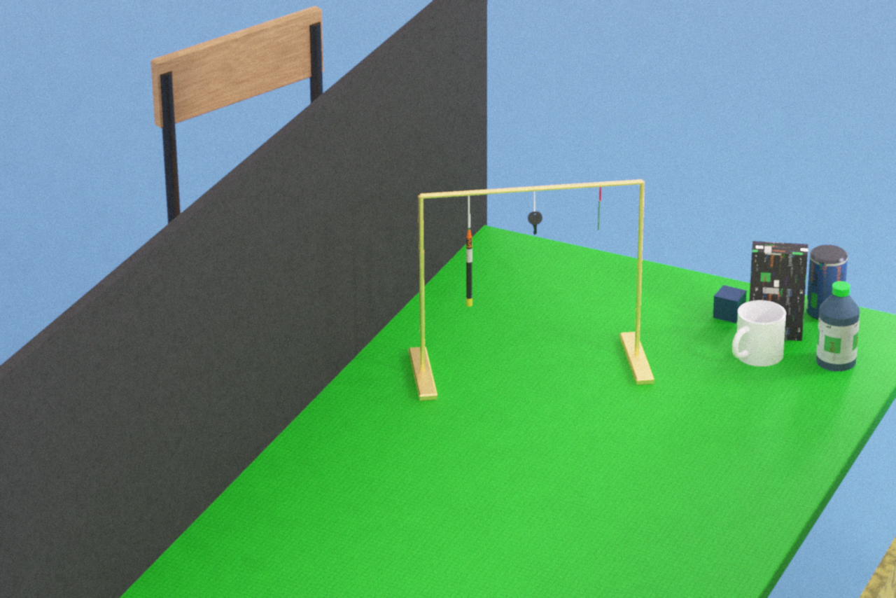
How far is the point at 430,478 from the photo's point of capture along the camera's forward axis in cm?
454.7

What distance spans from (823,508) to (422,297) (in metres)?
0.76

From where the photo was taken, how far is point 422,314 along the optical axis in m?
4.76

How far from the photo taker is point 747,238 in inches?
269.52

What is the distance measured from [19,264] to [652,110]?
69.56 inches

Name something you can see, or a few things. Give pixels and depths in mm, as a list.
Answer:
- bottle (838,330): 4788 mm
- pen (469,269): 4725 mm

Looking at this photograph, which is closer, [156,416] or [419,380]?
[156,416]

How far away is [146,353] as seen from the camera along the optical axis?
418.2 centimetres

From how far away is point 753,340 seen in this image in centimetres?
482.4

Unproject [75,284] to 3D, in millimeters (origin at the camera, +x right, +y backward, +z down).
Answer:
(-877, -6667, -34)

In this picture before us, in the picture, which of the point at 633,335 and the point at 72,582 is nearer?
the point at 72,582

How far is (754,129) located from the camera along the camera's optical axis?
7.36m

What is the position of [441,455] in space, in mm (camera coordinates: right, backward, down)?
(-11, -4606, 255)

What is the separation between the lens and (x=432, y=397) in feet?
15.59

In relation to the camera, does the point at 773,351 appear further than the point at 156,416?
Yes

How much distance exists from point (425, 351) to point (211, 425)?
22.12 inches

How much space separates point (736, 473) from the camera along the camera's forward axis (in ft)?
14.95

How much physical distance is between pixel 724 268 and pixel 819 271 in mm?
1786
